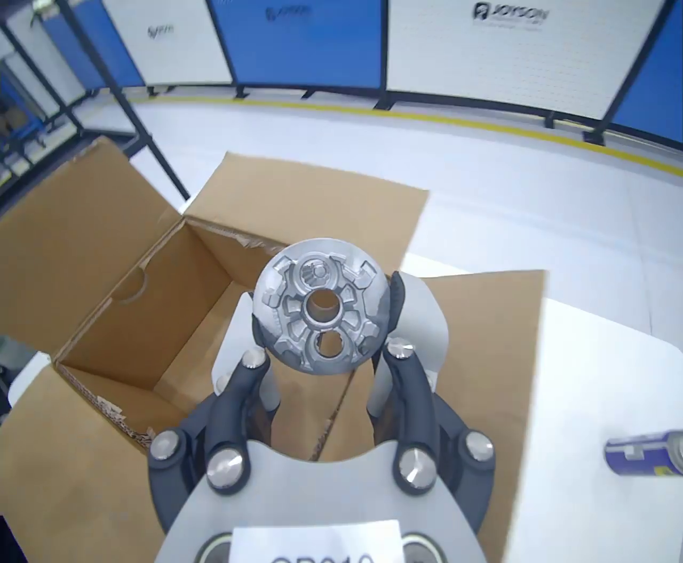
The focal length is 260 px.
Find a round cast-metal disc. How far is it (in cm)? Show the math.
Position in the image: (298, 299)
Endpoints: (321, 238), (321, 375)
Apparent size = 375 - 238 = 137 px
Physical size: about 5.5 cm
Depth = focal length * physical size / apparent size = 260 * 5.5 / 137 = 10.4 cm
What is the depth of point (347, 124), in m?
1.977
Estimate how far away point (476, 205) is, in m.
1.370
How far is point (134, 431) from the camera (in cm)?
21.8
